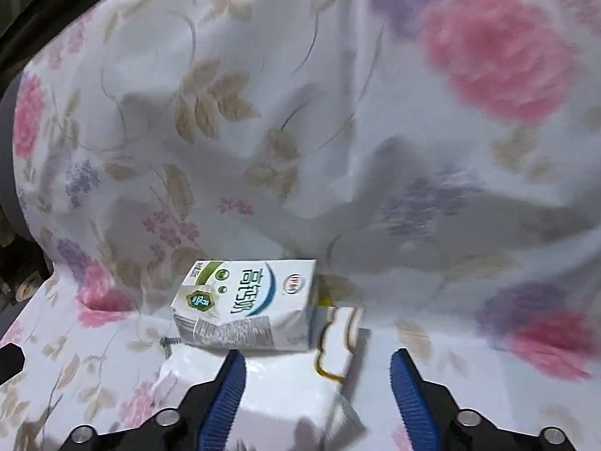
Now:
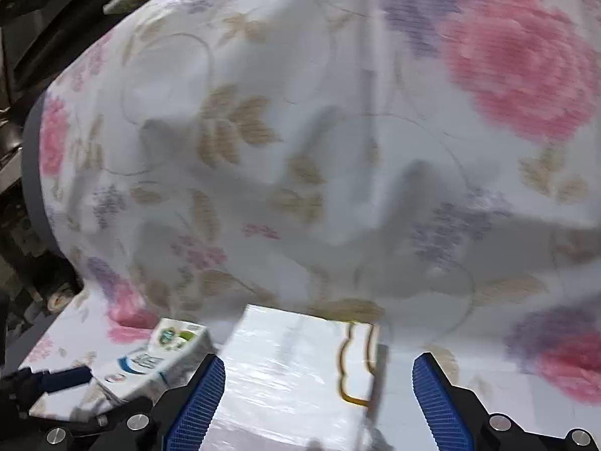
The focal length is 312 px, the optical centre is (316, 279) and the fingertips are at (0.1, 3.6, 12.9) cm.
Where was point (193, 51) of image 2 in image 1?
[177, 28]
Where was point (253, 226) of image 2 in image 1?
[228, 200]
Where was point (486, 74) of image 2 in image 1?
[462, 60]
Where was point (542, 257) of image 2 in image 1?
[513, 234]
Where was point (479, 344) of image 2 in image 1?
[451, 320]
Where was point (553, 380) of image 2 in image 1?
[525, 357]
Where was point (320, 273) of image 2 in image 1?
[292, 249]
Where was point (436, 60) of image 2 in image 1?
[415, 45]
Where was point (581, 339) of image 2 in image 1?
[552, 317]
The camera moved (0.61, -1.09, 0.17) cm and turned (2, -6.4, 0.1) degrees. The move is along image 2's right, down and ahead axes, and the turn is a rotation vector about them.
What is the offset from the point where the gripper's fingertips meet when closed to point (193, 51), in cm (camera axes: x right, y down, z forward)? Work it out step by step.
Same point in image 1: (177, 28)
Lens distortion: too large to triangulate
Depth ≈ 16.5 cm
Right of the camera ≈ -8.8 cm
Down from the camera ≈ -16.2 cm
From the fingertips = (right, down, depth) − fingertips = (-8.8, -16.2, 16.5) − (0.1, 3.6, 12.9) = (-8.9, -19.8, 3.6) cm
Would closing now pinch that exact spot? no
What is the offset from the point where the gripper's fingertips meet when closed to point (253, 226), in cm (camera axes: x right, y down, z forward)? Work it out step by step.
Same point in image 1: (228, 200)
Lens distortion: too large to triangulate
Depth ≈ 22.7 cm
Right of the camera ≈ -4.7 cm
Down from the camera ≈ -4.0 cm
From the fingertips = (right, down, depth) − fingertips = (-4.7, -4.0, 22.7) − (0.1, 3.6, 12.9) = (-4.8, -7.6, 9.8) cm
Would closing now pinch that exact spot? no
